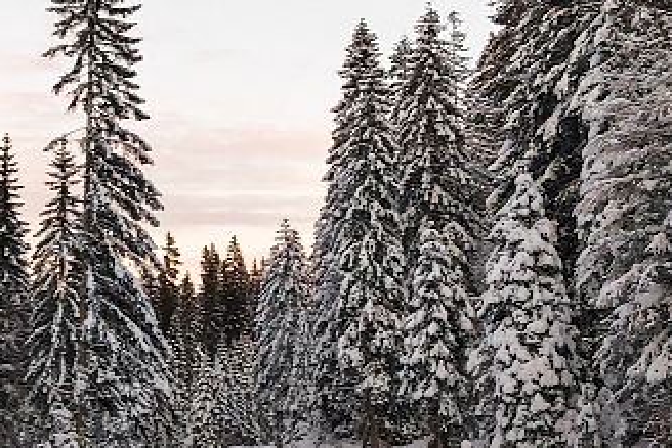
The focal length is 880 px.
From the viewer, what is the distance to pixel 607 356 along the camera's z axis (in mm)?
18967

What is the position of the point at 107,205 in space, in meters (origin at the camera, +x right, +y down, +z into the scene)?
(-7.82, -0.63, 29.67)

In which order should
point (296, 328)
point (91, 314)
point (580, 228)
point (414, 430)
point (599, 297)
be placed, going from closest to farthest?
point (599, 297), point (580, 228), point (91, 314), point (414, 430), point (296, 328)

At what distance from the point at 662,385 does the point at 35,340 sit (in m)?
24.7

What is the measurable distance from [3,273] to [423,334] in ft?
86.7

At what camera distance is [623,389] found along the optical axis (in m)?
18.3

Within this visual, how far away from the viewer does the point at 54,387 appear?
2941 cm

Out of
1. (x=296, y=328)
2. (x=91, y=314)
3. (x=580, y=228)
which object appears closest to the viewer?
(x=580, y=228)

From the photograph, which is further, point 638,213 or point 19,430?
point 19,430

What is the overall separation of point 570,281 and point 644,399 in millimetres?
6642

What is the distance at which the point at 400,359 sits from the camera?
31847mm

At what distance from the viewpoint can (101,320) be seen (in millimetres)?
29017

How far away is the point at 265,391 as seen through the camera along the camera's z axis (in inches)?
2294

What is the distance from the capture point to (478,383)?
24666mm

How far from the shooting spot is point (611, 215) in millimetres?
18180

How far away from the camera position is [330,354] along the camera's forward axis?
39.8 metres

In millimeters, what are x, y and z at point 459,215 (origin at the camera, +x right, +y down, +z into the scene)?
(4586, -298, 33247)

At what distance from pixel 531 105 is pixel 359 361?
14362 mm

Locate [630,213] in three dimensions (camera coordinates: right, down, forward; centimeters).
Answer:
(598, -20, 1848)

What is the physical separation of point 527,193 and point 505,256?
1.83m

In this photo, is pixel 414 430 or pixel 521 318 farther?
pixel 414 430

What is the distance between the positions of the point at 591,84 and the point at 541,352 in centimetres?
679
